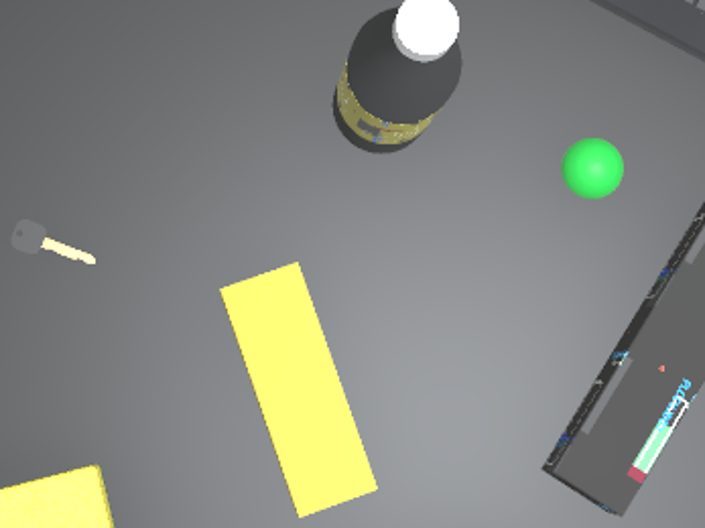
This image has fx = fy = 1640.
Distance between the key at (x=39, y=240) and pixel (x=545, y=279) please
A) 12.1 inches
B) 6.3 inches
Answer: A
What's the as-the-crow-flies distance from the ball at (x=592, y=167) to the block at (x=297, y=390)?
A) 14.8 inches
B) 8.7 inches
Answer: B
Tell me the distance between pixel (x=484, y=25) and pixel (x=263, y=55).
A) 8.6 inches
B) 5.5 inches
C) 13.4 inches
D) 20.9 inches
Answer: B
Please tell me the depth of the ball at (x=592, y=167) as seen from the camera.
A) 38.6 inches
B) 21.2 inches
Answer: A
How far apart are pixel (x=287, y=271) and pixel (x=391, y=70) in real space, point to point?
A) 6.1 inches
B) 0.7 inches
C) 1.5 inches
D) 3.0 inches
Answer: A
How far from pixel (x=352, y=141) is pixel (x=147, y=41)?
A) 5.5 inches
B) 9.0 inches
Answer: A
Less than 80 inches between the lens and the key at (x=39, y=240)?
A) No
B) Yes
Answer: B
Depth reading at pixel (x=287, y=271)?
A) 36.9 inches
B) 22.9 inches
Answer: A
